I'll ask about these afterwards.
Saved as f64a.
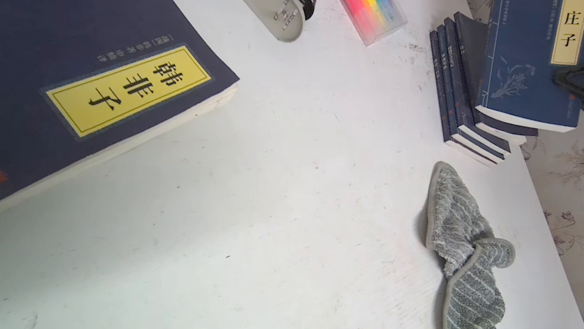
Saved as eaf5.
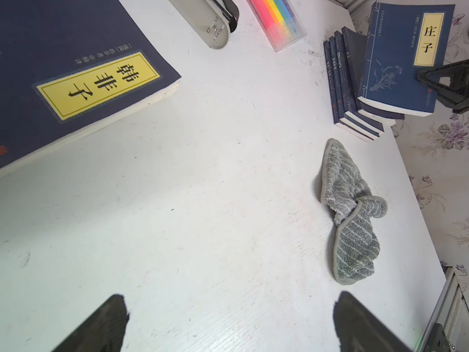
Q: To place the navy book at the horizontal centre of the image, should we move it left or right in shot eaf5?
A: left
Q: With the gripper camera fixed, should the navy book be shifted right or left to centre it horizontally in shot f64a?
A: left
